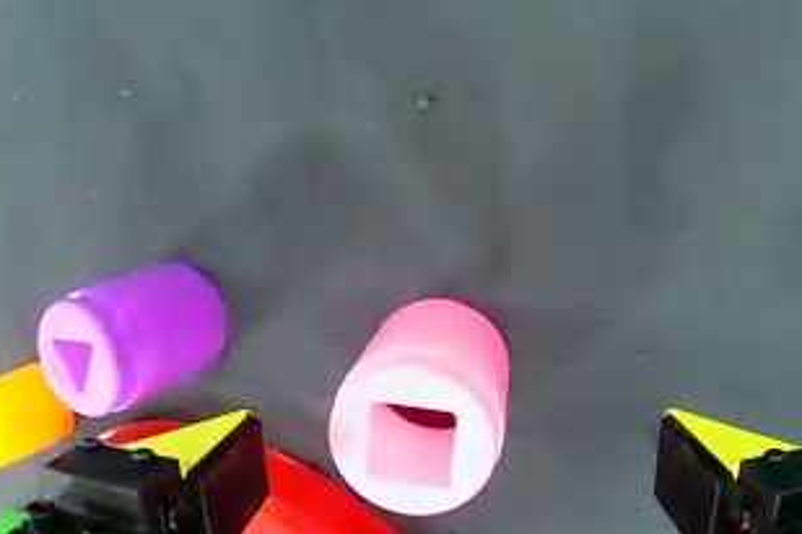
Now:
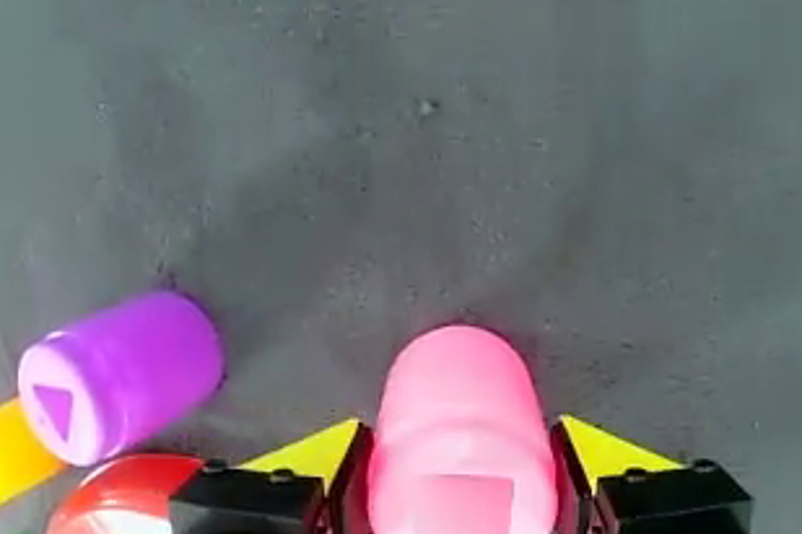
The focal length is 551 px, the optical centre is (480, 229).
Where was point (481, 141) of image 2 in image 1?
[470, 134]
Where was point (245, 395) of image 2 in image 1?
[245, 363]
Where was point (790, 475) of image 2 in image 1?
hidden
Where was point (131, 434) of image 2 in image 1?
[142, 390]
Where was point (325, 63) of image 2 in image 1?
[329, 58]
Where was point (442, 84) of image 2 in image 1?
[436, 81]
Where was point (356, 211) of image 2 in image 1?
[354, 195]
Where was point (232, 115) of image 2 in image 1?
[240, 104]
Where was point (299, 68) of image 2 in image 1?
[304, 62]
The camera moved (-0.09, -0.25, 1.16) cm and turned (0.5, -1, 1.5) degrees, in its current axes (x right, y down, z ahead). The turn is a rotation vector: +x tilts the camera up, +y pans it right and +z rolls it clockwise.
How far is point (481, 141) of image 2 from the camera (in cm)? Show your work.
In image 1: (470, 134)
Lens distortion: small
Corrected for the turn = (470, 134) rotated by (-0.5, 1, -1.5) degrees = (477, 139)
Parallax in x = 477 - 481 = -4 px, too small to triangulate
Depth by eye: about 13.1 cm
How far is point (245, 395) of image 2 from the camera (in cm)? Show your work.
In image 1: (245, 363)
Lens distortion: too large to triangulate
Depth by eye: about 14.0 cm
